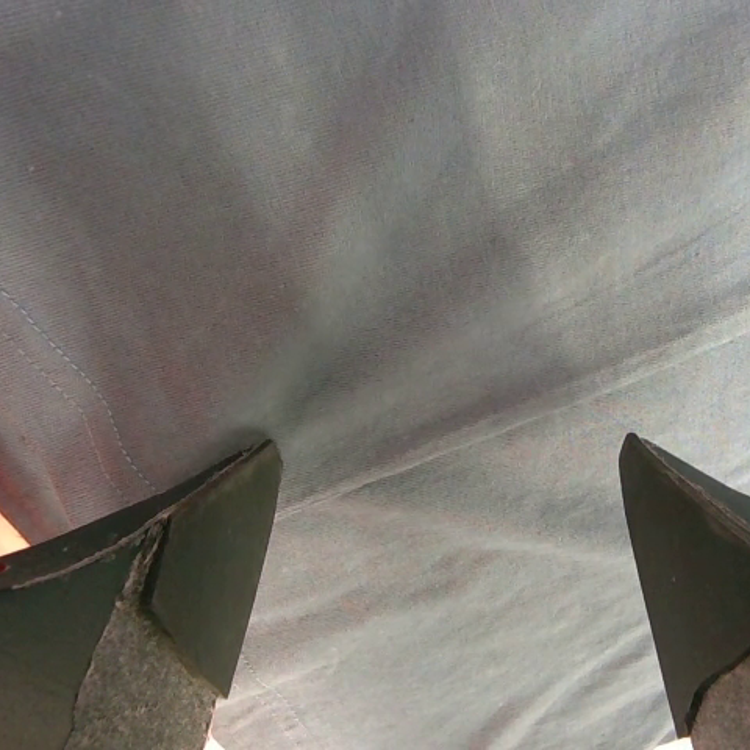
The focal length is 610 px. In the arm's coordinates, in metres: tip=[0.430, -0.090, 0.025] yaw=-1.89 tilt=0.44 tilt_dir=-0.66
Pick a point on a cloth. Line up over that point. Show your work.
Cloth: pixel (438, 246)
Where the gripper would land: (436, 418)
Gap right in the picture ≈ 0.001 m
Gap up in the picture ≈ 0.047 m
Picture right, in the arm's axes = (cos(yaw), sin(yaw)) = (cos(-1.89), sin(-1.89)) = (-0.314, -0.949)
Picture up, in the arm's axes = (-sin(yaw), cos(yaw)) = (0.949, -0.314)
Move = gap right × picture right + gap up × picture up = 0.001 × (-0.314, -0.949) + 0.047 × (0.949, -0.314) = (0.044, -0.016) m
New position = tip + move = (0.430, -0.090) + (0.044, -0.016) = (0.474, -0.106) m
Distance to move = √(0.044² + (-0.016)²) = 0.047 m
Lined up before moving (within 0.02 m)? 0.047 ≥ 0.02, so no
